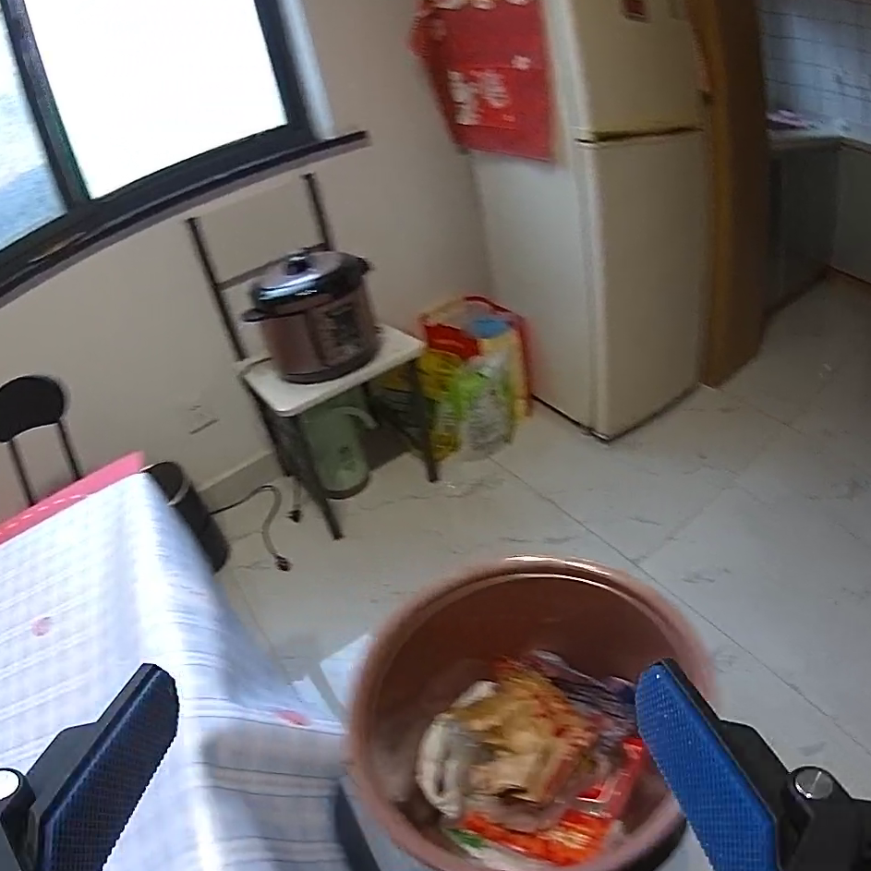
The real width of the rice cooker is roughly 256 mm.
Seen from the camera, of the fridge and the brown bin the further one is the fridge.
The distance from the rice cooker at (310, 303) to the fridge at (598, 240) is 672 mm.
